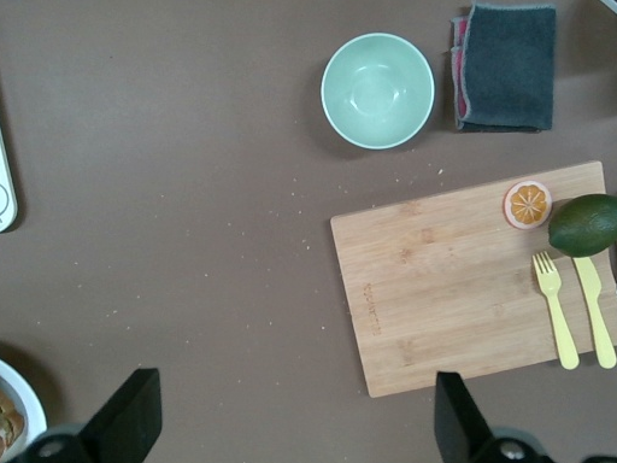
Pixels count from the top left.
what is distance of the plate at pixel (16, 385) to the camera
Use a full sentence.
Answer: The range from the camera to the plate at pixel (16, 385) is 23.6 in.
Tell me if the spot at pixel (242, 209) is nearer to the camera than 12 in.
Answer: No.
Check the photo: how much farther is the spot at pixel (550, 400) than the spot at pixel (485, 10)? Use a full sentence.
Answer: Depth-wise, the spot at pixel (550, 400) exceeds the spot at pixel (485, 10) by 4.1 in.
